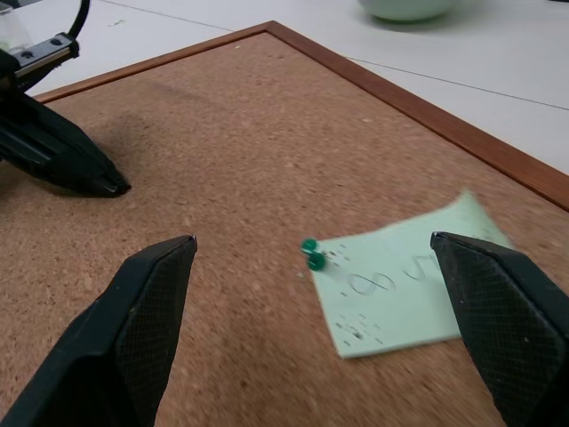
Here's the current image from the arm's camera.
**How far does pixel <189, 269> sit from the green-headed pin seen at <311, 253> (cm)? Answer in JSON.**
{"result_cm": 4.9}

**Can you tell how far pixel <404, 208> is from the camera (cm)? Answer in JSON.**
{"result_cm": 15.3}

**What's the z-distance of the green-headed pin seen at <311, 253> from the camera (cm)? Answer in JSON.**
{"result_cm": 13.0}

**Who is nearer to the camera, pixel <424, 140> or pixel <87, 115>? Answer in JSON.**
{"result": "pixel <424, 140>"}

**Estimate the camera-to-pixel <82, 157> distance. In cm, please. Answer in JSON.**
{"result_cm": 17.6}

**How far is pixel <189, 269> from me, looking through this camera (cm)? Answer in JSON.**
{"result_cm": 9.9}

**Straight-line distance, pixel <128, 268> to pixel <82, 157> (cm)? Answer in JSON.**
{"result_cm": 12.8}

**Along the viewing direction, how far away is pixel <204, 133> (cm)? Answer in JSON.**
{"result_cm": 21.6}

